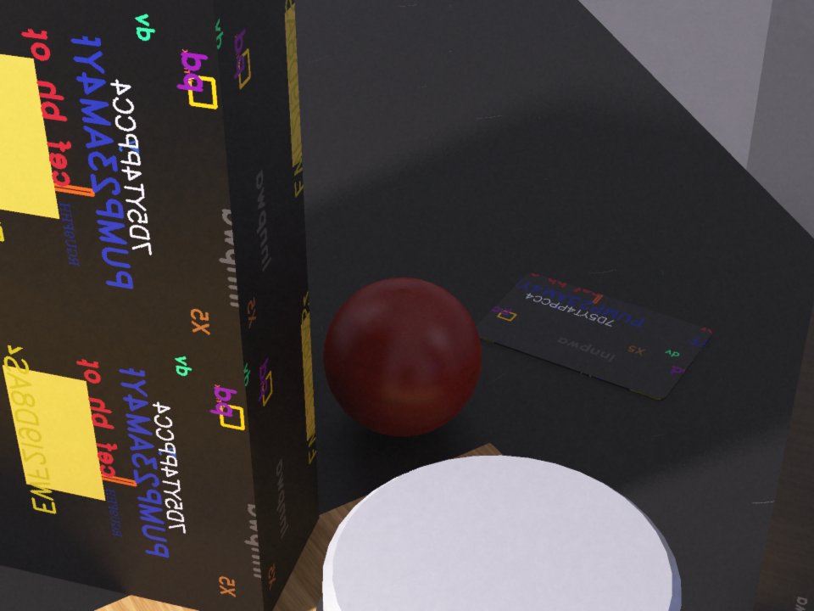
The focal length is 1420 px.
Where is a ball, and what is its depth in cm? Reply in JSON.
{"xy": [402, 356], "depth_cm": 49.7}
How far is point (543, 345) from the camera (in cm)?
58.0
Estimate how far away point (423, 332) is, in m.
0.500
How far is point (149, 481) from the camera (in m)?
0.433
